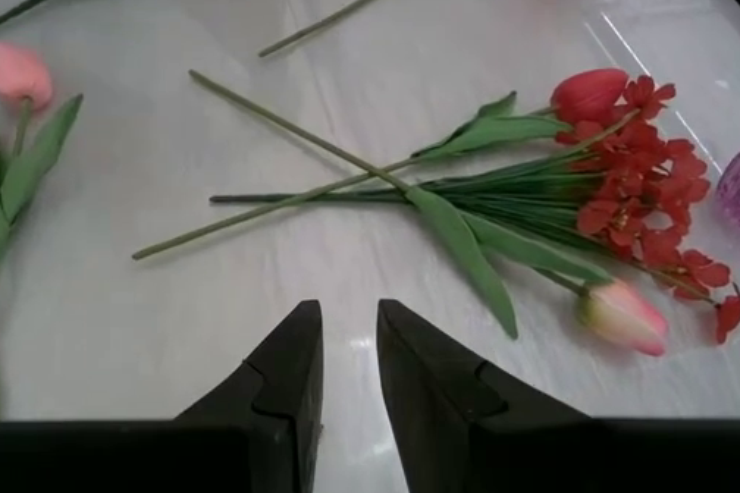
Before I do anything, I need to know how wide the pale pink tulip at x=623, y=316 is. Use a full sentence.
To fit around the pale pink tulip at x=623, y=316, the fingers should spread 0.028 meters.
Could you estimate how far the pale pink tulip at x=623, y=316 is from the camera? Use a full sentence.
From where the picture was taken, the pale pink tulip at x=623, y=316 is about 0.240 meters away.
